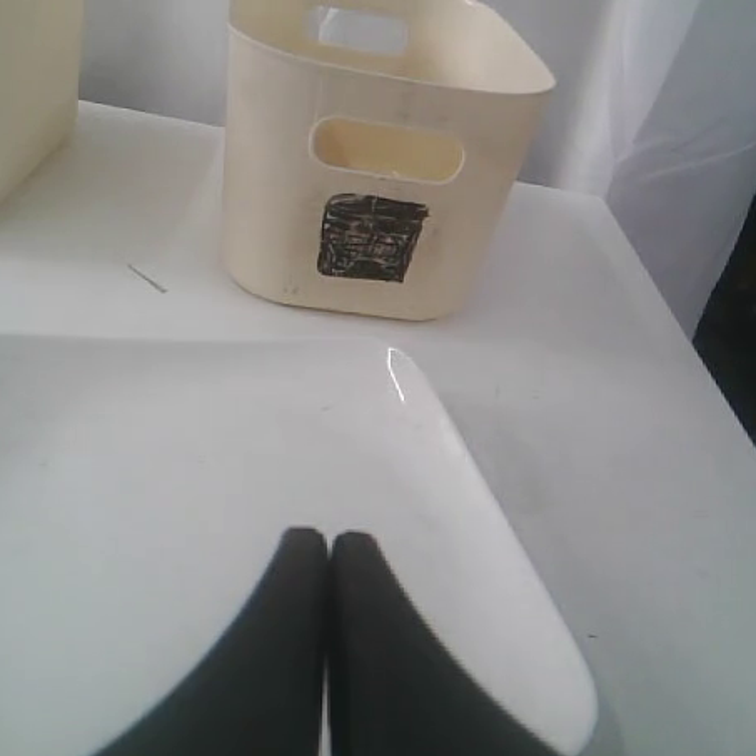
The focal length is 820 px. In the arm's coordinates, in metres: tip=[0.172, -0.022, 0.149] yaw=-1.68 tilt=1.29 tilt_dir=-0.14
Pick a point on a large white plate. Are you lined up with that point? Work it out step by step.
Large white plate: at (134, 503)
Where the gripper would land, going straight down: below the picture
Offset right in the picture ≈ -0.058 m
Offset up in the picture ≈ 0.166 m
Picture right, in the arm's axes = (cos(yaw), sin(yaw)) = (cos(-1.68), sin(-1.68)) = (-0.109, -0.994)
Picture up, in the arm's axes = (-sin(yaw), cos(yaw)) = (0.994, -0.109)
Move = offset right × picture right + offset up × picture up = -0.058 × (-0.109, -0.994) + 0.166 × (0.994, -0.109) = (0.171, 0.040) m
New position = tip + move = (0.172, -0.022) + (0.171, 0.040) = (0.343, 0.018) m
Length of the move = √(0.171² + 0.040²) = 0.176 m
Lined up (within 0.02 m)? 0.176 ≥ 0.02, so no
